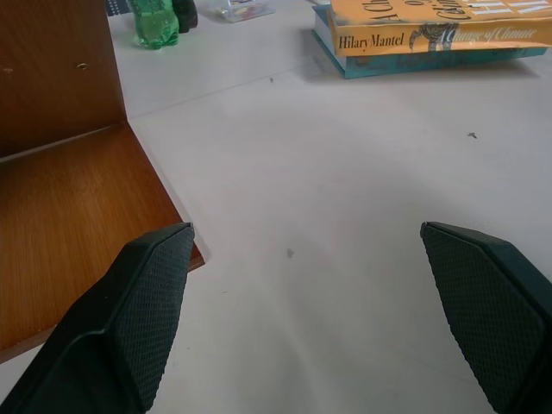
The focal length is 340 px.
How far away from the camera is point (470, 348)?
7.7cm

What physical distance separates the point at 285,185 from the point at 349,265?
8.1cm

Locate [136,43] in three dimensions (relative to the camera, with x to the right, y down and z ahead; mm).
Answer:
(-197, -235, 479)

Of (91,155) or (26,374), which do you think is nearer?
(26,374)

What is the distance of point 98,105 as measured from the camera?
27.6cm

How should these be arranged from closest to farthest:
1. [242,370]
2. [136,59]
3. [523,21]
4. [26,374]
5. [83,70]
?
[26,374], [242,370], [83,70], [523,21], [136,59]

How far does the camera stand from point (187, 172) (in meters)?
0.27

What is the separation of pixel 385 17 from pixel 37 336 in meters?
0.38

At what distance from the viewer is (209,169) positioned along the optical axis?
0.27 metres

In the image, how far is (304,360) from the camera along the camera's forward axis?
0.530ft

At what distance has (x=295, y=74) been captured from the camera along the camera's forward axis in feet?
1.26

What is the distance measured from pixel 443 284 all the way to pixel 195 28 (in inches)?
21.44

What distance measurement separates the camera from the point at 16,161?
0.913 feet

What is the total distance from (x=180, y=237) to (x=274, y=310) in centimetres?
10.4

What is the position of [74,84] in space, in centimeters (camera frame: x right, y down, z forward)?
(-14.5, -9.0, 24.5)

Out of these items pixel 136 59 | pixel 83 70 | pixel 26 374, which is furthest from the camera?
pixel 136 59

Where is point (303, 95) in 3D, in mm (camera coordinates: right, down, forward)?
(28, -116, 348)

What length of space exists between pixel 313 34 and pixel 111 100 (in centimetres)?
30.8

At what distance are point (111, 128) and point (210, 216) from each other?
14.7cm

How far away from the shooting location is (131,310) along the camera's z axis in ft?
0.20

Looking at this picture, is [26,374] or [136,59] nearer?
[26,374]

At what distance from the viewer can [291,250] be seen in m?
0.21
